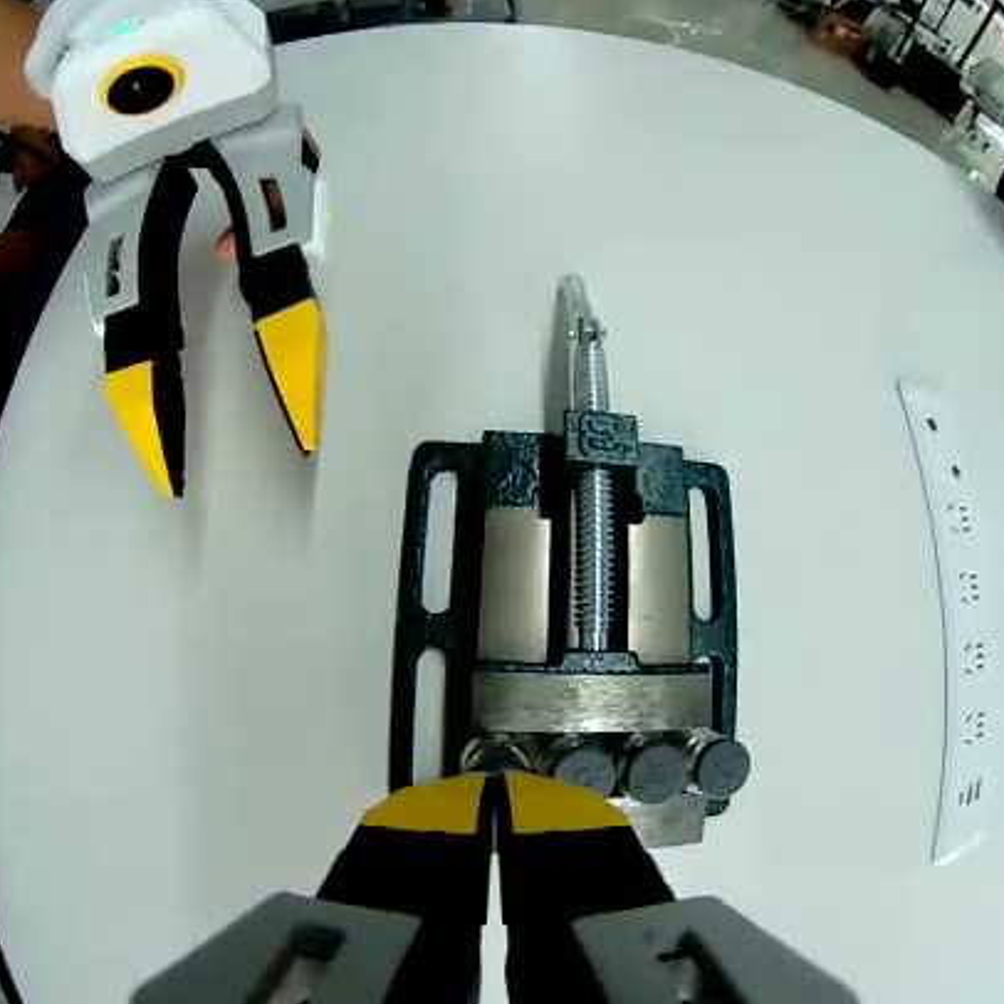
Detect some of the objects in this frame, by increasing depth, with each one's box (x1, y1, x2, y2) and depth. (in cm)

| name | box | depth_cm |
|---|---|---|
| metal cylinder | [537, 734, 616, 796] | 13.2 |
| metal cylinder | [621, 734, 690, 804] | 13.3 |
| metal cylinder | [690, 732, 752, 799] | 13.4 |
| metal cylinder | [460, 734, 532, 774] | 14.4 |
| metal cylinder | [559, 274, 616, 653] | 17.8 |

